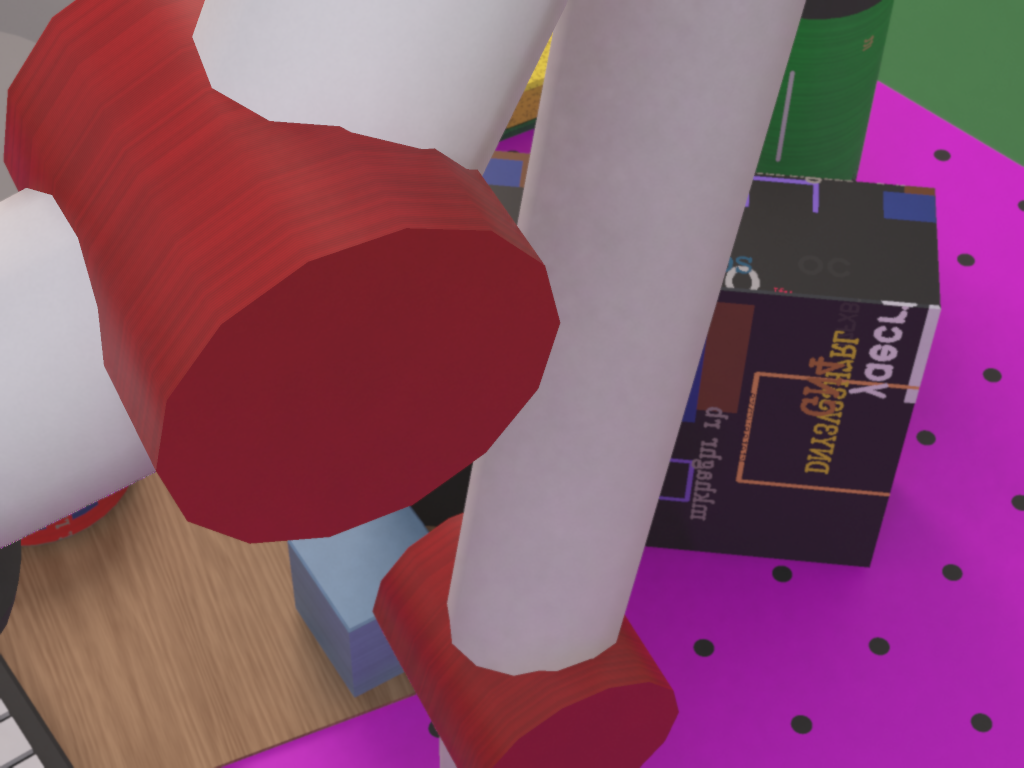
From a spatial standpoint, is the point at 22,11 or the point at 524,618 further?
the point at 22,11

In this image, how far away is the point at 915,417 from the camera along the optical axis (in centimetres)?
84.9

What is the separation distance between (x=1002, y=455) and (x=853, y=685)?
0.135 meters

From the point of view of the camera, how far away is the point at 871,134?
0.961 metres

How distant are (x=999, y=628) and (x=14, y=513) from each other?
561 mm

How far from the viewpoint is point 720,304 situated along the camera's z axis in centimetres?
68.5

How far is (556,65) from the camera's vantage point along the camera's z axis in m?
0.392

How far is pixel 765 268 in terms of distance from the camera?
686mm

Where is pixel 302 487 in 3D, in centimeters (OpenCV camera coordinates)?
(-3.0, 1.5, 28.5)

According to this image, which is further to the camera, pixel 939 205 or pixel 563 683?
pixel 939 205

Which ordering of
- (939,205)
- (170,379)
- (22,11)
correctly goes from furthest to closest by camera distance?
1. (22,11)
2. (939,205)
3. (170,379)

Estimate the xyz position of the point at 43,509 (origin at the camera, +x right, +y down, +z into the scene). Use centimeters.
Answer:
(-7.0, 1.9, 29.5)

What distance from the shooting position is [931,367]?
86.7 centimetres

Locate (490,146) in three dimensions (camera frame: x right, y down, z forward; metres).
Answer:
(-0.003, -0.034, 0.286)

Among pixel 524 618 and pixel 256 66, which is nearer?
pixel 256 66

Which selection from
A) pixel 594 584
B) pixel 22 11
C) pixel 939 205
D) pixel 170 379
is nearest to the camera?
pixel 170 379

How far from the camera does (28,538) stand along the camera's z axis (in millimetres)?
787

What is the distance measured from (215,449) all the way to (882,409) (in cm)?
48.3

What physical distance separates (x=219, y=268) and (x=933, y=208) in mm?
490

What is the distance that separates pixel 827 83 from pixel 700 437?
0.169 metres

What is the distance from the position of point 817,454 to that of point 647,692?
0.242m

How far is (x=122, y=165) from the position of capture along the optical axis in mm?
271

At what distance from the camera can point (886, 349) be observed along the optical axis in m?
0.694
